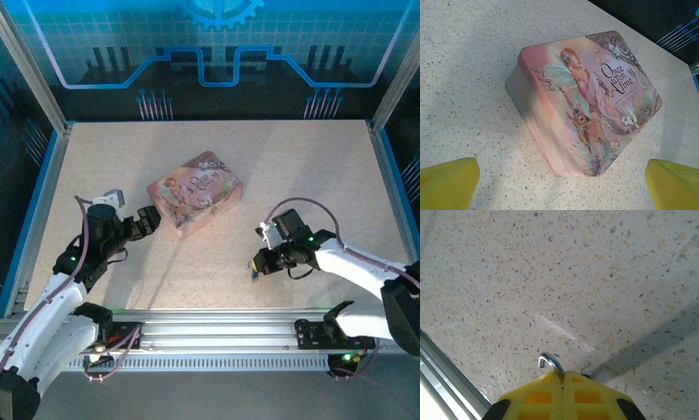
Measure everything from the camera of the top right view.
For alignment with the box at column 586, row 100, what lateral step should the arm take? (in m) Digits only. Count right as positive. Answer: +0.03
